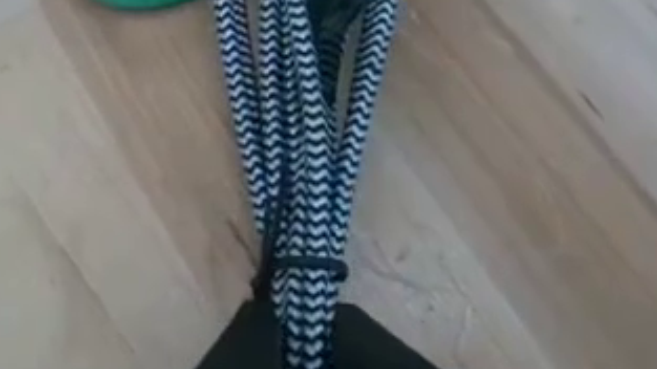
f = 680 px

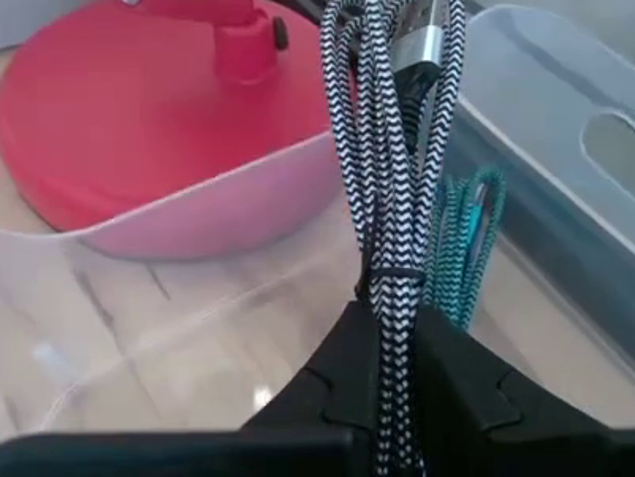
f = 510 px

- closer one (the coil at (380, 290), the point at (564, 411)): point at (564, 411)
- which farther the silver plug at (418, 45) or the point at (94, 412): point at (94, 412)
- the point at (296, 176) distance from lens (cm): 19.5
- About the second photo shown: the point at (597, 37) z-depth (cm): 203.8
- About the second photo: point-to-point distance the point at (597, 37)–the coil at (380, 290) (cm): 238.9
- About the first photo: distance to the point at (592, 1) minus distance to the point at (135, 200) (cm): 2.4
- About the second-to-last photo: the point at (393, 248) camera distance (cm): 11.7
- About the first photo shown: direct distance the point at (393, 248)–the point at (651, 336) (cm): 4.3
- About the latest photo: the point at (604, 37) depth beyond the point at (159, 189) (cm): 185.2
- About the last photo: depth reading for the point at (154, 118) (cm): 20.6
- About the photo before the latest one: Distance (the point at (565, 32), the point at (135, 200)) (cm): 8.5
